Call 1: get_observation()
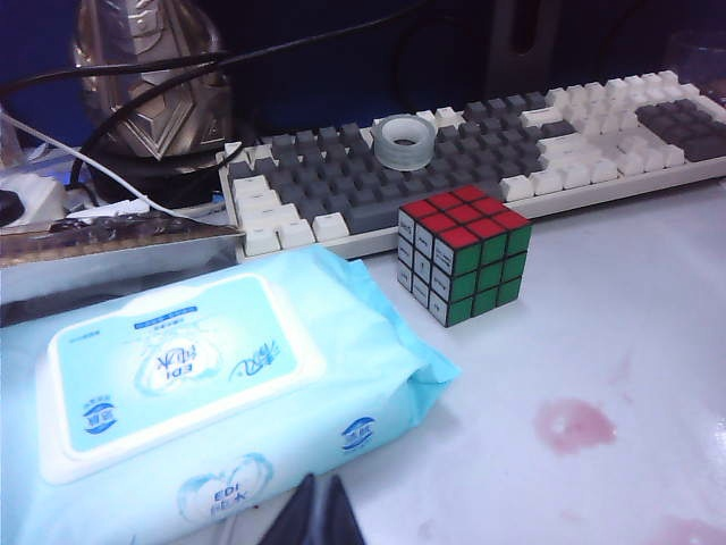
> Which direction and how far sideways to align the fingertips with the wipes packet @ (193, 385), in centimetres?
6.3 centimeters to the left
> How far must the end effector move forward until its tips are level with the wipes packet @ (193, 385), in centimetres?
9.4 centimeters
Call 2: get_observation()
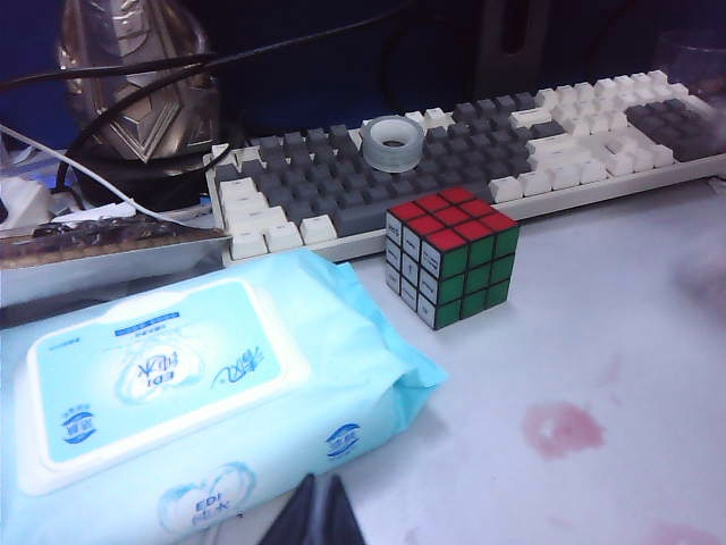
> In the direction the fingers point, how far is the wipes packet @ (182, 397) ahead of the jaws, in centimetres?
8.7 centimeters
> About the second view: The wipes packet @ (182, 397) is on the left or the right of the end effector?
left
